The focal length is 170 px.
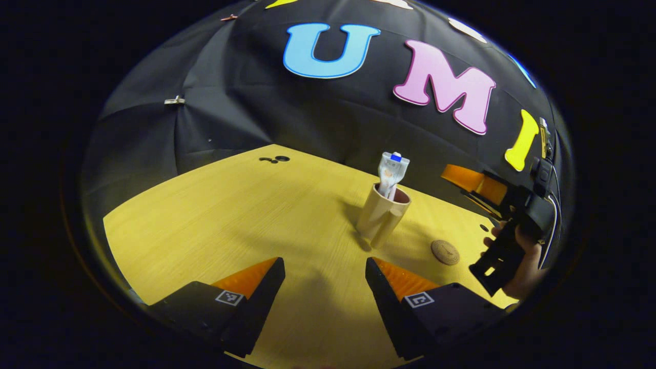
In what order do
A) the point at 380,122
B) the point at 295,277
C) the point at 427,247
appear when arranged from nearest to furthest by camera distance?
the point at 295,277
the point at 427,247
the point at 380,122

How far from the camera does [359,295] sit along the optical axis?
175 mm

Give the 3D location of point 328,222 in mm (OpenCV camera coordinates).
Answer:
(1, 71, 305)

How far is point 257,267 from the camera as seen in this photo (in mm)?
115

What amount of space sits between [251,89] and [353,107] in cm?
42.7

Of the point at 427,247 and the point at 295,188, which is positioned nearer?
the point at 427,247

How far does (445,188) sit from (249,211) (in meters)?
0.63

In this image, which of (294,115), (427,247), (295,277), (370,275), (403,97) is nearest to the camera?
(370,275)

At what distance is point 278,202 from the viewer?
32.3 centimetres

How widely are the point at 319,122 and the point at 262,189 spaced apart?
0.35 meters

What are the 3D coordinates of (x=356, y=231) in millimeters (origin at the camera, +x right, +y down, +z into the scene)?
(55, 91, 298)

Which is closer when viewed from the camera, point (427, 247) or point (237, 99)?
point (427, 247)

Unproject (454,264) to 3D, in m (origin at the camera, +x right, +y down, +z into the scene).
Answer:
(0.278, 0.188, 0.241)

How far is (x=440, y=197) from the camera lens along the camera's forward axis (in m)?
0.53

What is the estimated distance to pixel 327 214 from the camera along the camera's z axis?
12.80 inches

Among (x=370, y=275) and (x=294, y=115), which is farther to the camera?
(x=294, y=115)

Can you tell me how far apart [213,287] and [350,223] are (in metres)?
0.28

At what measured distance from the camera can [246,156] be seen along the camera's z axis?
498mm

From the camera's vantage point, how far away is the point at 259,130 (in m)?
0.62

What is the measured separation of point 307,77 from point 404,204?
0.53 meters

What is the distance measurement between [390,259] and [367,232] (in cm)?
7.1

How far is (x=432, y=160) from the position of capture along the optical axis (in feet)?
1.55

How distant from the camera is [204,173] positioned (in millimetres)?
344
